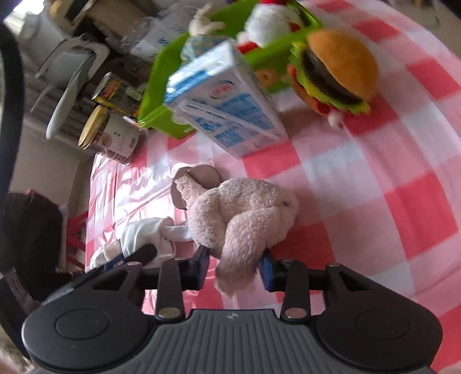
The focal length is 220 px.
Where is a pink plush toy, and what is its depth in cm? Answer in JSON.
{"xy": [239, 218], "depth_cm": 12.4}
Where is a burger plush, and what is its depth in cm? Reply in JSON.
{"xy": [332, 70], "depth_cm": 12.1}
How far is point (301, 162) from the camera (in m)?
0.186
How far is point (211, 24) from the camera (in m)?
0.237
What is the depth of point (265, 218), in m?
0.122
